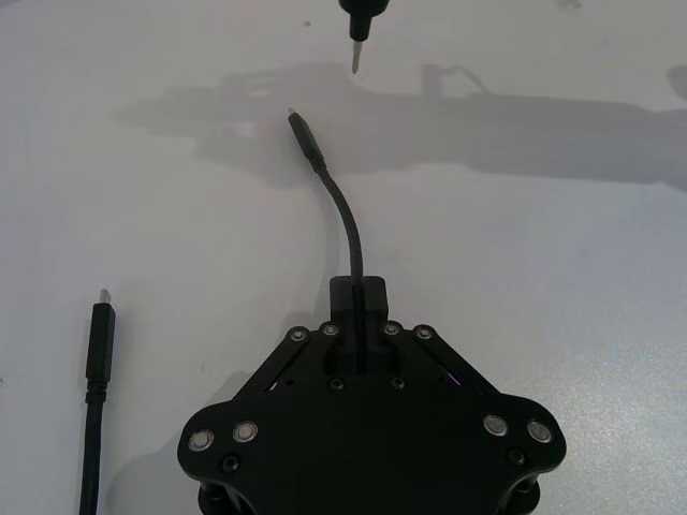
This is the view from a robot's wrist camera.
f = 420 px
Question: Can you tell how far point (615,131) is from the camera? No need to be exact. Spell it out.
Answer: twenty-four centimetres

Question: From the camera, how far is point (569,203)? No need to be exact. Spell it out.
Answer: twenty-one centimetres

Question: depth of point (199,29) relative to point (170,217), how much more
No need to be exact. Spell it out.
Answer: eight centimetres

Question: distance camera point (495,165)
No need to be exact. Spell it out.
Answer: twenty-two centimetres

